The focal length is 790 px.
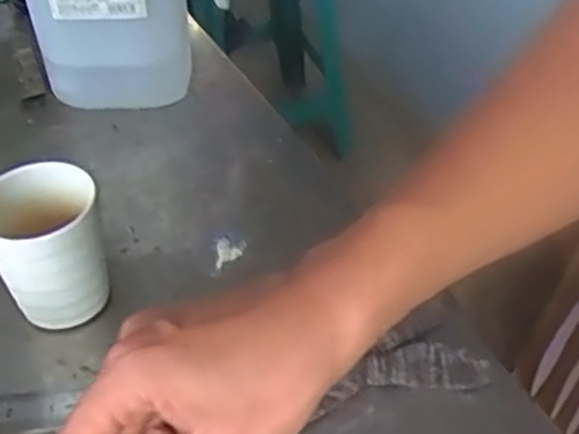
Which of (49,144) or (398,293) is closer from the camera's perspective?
(398,293)

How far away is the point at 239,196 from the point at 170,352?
0.343 metres

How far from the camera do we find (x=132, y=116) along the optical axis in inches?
29.30

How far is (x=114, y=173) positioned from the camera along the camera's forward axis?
671mm

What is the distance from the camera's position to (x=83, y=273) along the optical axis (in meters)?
0.511

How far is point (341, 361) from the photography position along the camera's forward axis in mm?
320

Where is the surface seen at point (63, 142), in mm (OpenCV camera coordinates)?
(-206, -68, 727)

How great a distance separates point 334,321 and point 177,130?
424mm

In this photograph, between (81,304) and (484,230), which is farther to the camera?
(81,304)

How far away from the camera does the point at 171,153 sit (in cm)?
68.0

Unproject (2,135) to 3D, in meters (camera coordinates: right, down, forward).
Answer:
(-0.262, -0.075, 0.731)

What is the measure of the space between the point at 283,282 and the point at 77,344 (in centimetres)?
26.2

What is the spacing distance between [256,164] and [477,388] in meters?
0.276

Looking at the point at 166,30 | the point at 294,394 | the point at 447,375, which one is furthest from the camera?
the point at 166,30

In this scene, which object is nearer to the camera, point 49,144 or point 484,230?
point 484,230

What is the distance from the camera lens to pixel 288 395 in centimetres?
31.4

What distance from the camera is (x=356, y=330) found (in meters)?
0.321

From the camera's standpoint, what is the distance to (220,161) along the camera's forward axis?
0.677m

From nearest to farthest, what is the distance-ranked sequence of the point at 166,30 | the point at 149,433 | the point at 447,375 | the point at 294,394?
1. the point at 294,394
2. the point at 149,433
3. the point at 447,375
4. the point at 166,30

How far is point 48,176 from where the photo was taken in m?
0.528

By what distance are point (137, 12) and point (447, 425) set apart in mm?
423

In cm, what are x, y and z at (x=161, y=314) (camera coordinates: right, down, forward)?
(-5.2, 3.9, 32.7)
